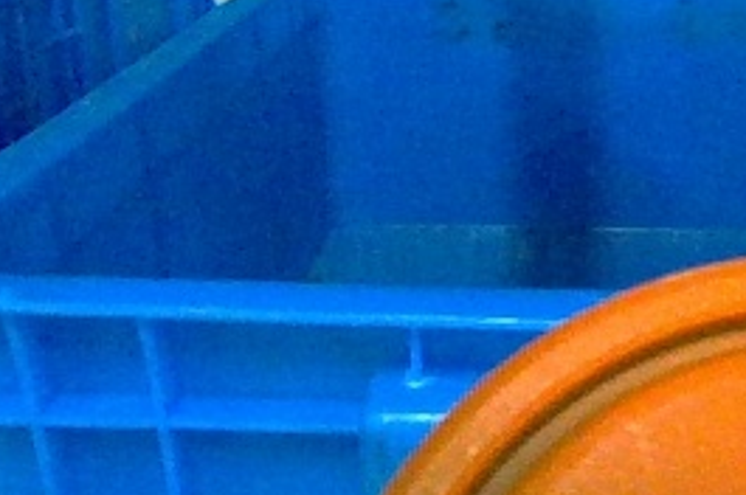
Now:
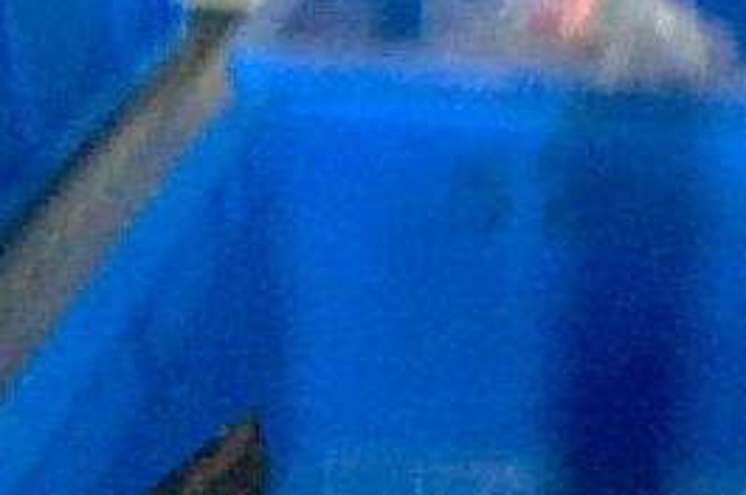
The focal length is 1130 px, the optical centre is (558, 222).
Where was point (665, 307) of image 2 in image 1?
[579, 91]
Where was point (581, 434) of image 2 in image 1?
[531, 194]
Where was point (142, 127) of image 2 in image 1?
hidden
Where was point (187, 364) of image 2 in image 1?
[274, 73]
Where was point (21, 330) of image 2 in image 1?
hidden
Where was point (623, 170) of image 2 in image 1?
out of view
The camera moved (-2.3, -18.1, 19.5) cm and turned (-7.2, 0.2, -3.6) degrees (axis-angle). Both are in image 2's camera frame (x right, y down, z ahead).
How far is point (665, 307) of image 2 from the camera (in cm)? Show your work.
Match in image 1: (579, 91)
Lens distortion: small
With the camera's turn undone = (579, 91) rotated by (7.2, -0.2, 3.6) degrees = (588, -54)
Parallax in y = -54 - 307 = -361 px
Pixels from centre = -54 - 222 = -276 px
Depth = (focal length * move down - pixels from centre * move ahead) / parallax = (1130 * (-18.1) - (-276) * 19.5) / (-361) = (-20453 - (-5382)) / (-361) = -15071 / (-361) = 41.7 cm
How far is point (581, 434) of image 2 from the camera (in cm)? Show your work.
Match in image 1: (531, 194)
Lens distortion: small
With the camera's turn undone = (531, 194) rotated by (7.2, -0.2, 3.6) degrees = (533, 49)
Parallax in y = 49 - 434 = -385 px
Pixels from centre = 49 - 222 = -173 px
Depth = (focal length * move down - pixels from centre * move ahead) / parallax = (1130 * (-18.1) - (-173) * 19.5) / (-385) = (-20453 - (-3373.5)) / (-385) = -17079.5 / (-385) = 44.4 cm
